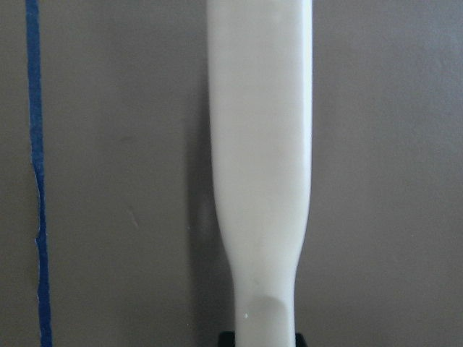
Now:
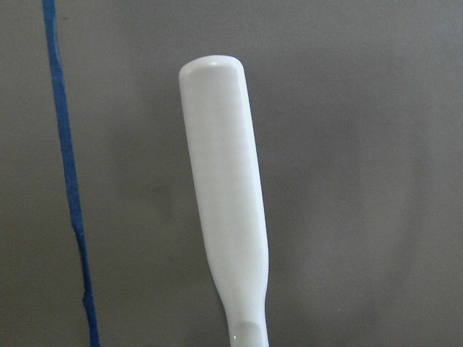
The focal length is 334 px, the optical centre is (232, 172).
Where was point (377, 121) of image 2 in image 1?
[329, 103]
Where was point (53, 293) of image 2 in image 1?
[5, 230]
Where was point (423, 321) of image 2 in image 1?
[344, 278]
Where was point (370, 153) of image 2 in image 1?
[320, 130]
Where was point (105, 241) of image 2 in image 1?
[66, 184]
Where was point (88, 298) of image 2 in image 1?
[42, 238]
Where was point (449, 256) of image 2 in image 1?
[372, 225]
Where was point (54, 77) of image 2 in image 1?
[29, 13]
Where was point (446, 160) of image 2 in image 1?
[380, 144]
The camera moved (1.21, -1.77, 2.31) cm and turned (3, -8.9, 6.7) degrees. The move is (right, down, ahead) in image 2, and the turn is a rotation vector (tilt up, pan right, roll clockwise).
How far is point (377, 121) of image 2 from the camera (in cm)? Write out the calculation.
Match in image 1: (329, 103)
Lens distortion: small
Corrected for the turn = (329, 103) rotated by (-3, 8.9, -6.7) degrees = (379, 103)
Parallax in y = 103 − 121 = -18 px
Pixels from centre = 103 − 172 = -69 px
Depth = (focal length × move down − pixels from centre × move ahead) ÷ parallax = (334 × (-1.77) − (-69) × 2.31) ÷ (-18) = (-591.18 − (-159.39)) ÷ (-18) = -431.79 ÷ (-18) = 24.0 cm
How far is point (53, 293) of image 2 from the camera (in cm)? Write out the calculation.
Match in image 1: (5, 230)
Lens distortion: small
Corrected for the turn = (5, 230) rotated by (-3, 8.9, -6.7) degrees = (80, 264)
Parallax in y = 264 − 293 = -29 px
Pixels from centre = 264 − 172 = 92 px
Depth = (focal length × move down − pixels from centre × move ahead) ÷ parallax = (334 × (-1.77) − 92 × 2.31) ÷ (-29) = (-591.18 − 212.52) ÷ (-29) = -803.7 ÷ (-29) = 27.7 cm
